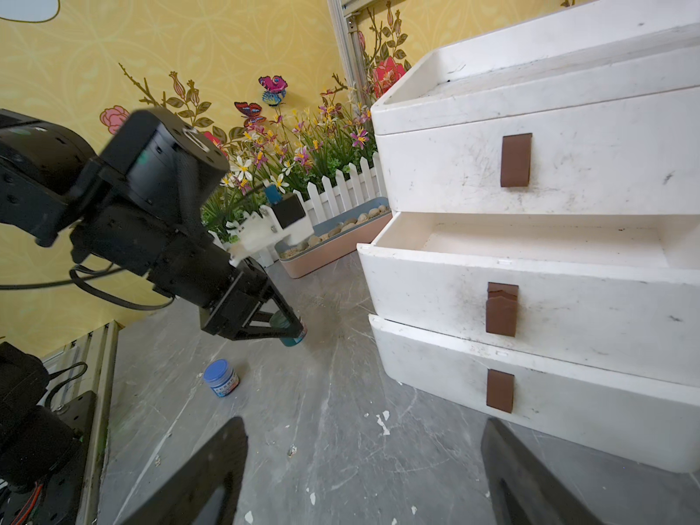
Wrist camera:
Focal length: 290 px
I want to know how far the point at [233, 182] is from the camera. approx. 55.4 centimetres
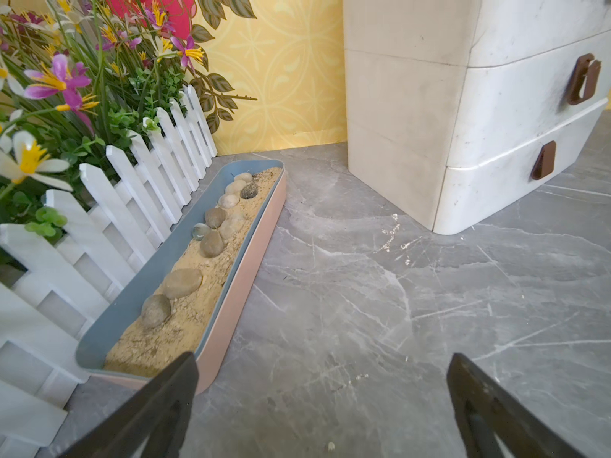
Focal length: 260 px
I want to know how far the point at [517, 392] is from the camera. approx. 16.5 centimetres
